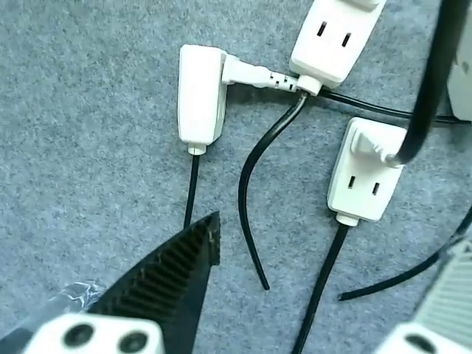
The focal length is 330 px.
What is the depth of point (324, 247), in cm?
19.5
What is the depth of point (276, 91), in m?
0.181
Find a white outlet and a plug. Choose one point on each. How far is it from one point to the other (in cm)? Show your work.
White outlet: at (335, 37), depth ≈ 14.6 cm
Plug: at (369, 140), depth ≈ 14.1 cm
Gap across the image ≈ 4.7 cm
Depth gap = 14.6 - 14.1 = 0.5 cm
Distance = √(gap across the image² + depth gap²) = √(4.7² + 0.5²) = 4.7 cm
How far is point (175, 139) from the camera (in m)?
0.200
